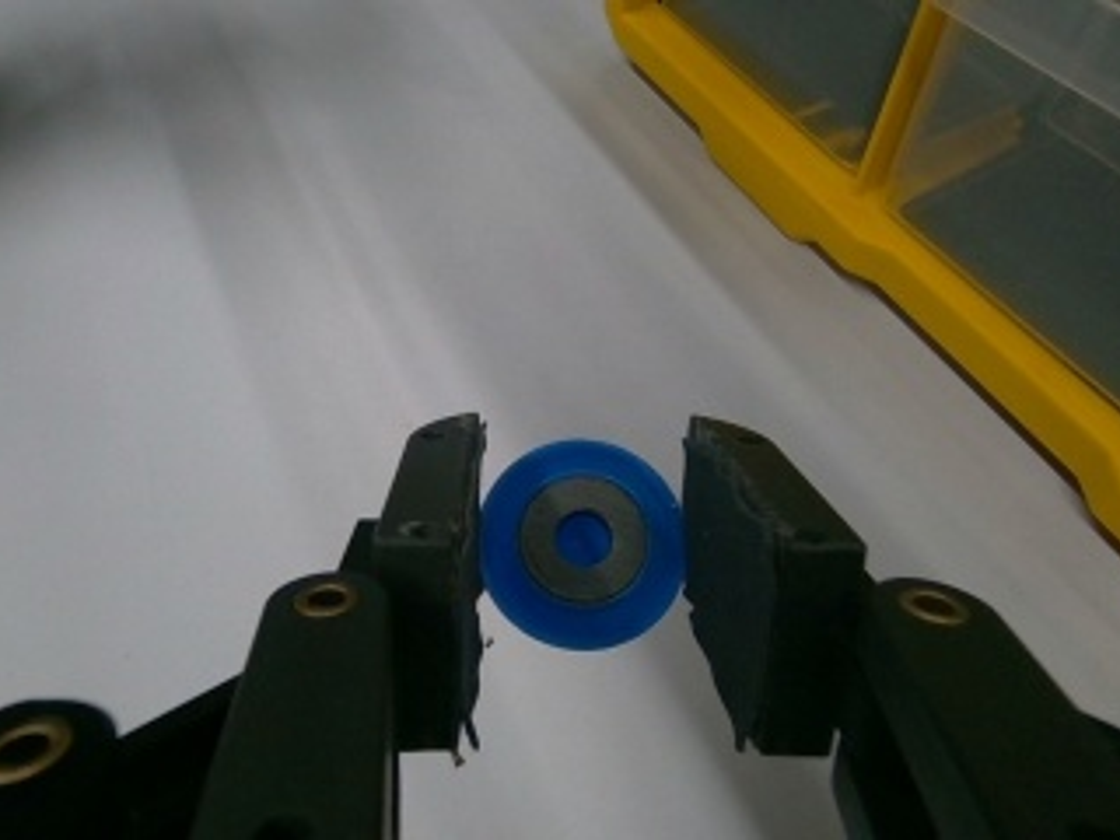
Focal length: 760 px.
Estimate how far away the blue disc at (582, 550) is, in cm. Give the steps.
Actual size ≈ 2.3 cm
Edges: (582, 442), (582, 649)
Size in the image = 649 - 442 = 207 px
Depth = focal length × actual size / size in the image = 760 × 2.3 / 207 = 8.4 cm
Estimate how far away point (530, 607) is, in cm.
8.6
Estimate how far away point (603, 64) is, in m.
0.311
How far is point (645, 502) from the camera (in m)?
0.088
